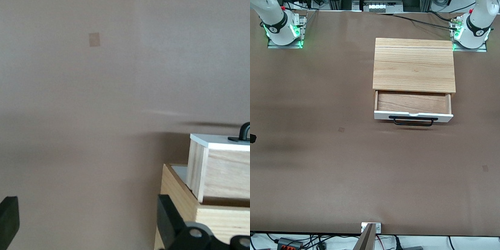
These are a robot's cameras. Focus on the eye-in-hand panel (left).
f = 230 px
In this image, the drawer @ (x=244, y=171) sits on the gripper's right.
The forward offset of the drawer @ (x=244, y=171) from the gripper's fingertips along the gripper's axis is 9 in.
